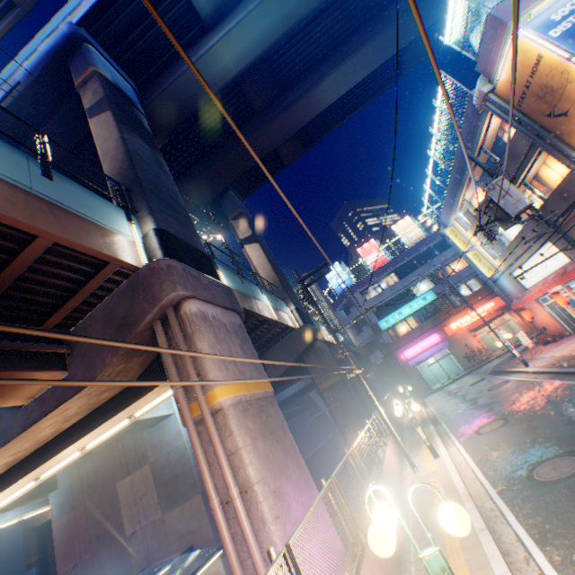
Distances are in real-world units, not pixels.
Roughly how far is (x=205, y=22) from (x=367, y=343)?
3557 cm

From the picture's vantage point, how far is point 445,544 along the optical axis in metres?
5.98

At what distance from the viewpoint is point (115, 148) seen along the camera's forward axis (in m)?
11.7

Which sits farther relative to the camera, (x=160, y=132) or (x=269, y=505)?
(x=160, y=132)

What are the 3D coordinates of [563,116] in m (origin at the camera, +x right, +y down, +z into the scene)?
(10.37, -6.42, 10.79)

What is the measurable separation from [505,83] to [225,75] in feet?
52.7

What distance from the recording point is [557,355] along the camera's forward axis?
16.1m

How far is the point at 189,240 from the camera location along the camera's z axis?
1128 centimetres

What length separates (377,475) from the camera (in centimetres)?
848

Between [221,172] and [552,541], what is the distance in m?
27.0

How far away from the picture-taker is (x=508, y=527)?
19.1ft

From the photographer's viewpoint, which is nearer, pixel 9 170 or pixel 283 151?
pixel 9 170

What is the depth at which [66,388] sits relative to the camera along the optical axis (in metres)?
8.45

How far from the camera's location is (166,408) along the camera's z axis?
719 inches

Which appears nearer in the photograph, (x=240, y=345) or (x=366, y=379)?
(x=240, y=345)

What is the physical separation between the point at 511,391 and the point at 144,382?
61.6 ft

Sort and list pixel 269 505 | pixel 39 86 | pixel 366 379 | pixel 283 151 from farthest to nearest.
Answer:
pixel 366 379, pixel 283 151, pixel 39 86, pixel 269 505

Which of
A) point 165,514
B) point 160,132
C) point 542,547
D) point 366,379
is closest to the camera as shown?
point 542,547

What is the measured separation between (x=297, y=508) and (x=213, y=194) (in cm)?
2525

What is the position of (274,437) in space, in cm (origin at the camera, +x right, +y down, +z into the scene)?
(-37, 423, 812)

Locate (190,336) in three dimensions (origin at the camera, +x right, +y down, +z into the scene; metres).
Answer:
(-2.71, 1.36, 7.98)

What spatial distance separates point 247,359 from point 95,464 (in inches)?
920

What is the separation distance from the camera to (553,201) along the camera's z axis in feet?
45.4
